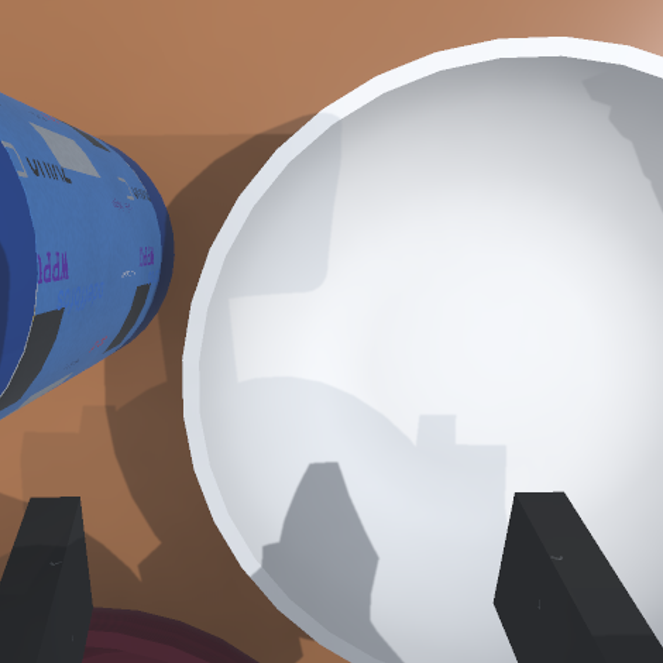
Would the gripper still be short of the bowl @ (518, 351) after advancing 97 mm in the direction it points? No.
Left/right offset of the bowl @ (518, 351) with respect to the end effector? Roughly 49 mm right for the bowl @ (518, 351).
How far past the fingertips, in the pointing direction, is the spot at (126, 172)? Close to 49 mm.
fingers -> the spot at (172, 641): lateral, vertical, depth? 20 mm left, 26 mm down and 6 mm forward, relative to the hand.
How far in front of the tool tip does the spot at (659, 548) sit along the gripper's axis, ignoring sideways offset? Roughly 24 mm.
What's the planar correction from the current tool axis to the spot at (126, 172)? Move 28 mm left and 45 mm up.
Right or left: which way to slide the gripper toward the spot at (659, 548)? My answer: right.
